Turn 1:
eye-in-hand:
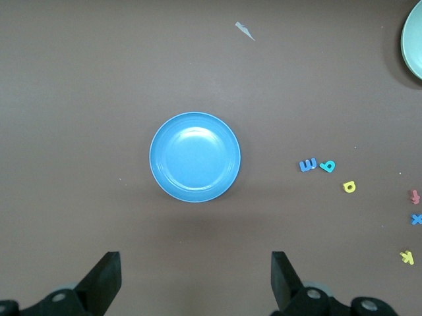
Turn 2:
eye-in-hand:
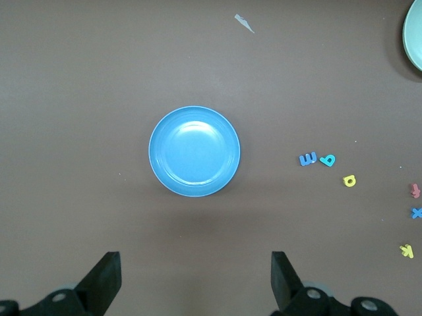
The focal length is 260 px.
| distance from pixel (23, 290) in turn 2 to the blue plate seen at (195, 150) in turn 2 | 54 cm |
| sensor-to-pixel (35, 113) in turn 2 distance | 57 cm |
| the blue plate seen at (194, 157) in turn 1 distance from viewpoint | 57 cm |
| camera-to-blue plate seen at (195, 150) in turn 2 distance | 57 cm |
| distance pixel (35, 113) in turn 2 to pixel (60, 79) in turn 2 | 10 cm |
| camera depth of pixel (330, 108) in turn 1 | 56 cm |
